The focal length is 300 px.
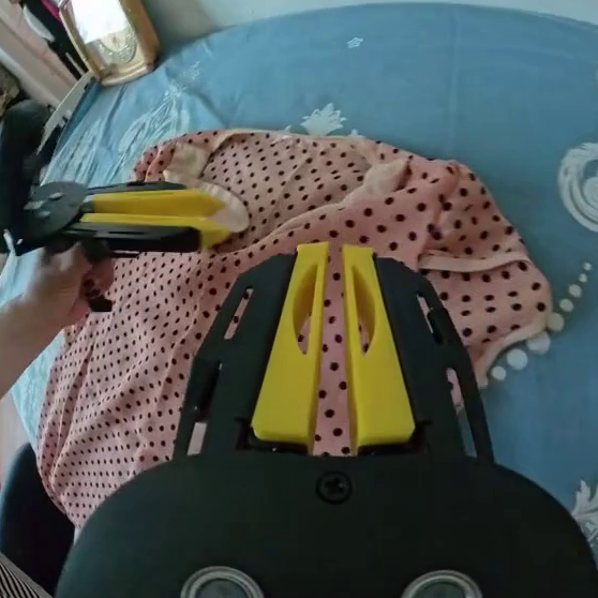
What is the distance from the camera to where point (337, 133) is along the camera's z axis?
35.0 centimetres

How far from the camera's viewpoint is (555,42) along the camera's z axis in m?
0.228

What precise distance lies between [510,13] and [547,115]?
26.5 centimetres

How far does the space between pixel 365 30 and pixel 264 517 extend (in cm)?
60.8

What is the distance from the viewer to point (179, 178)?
0.422 meters

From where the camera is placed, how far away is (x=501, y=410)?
8.36 inches

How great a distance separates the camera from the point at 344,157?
34.0 centimetres

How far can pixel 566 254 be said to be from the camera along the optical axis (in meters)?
0.209

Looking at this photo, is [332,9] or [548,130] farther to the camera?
[332,9]

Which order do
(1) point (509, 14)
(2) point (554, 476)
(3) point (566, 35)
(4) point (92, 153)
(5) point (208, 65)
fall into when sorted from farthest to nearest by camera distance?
(4) point (92, 153)
(5) point (208, 65)
(1) point (509, 14)
(3) point (566, 35)
(2) point (554, 476)

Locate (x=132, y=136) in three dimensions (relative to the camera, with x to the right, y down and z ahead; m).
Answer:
(-0.425, -0.379, 0.614)

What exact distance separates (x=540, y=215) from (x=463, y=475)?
295 millimetres

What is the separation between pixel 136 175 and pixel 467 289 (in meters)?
0.538

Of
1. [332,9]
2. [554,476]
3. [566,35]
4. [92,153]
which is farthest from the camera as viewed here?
[92,153]

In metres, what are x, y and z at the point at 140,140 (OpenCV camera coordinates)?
(-0.377, -0.346, 0.584)

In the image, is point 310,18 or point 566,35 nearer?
point 566,35

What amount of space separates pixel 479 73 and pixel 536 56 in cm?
10.7

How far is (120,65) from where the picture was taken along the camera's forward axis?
76.4 centimetres

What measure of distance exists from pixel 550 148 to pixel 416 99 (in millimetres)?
181

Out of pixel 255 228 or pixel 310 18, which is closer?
pixel 255 228

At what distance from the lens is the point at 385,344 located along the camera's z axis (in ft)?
0.259

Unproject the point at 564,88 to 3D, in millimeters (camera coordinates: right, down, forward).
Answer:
(339, -262, 222)

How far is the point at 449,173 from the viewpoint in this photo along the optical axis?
22.5 cm
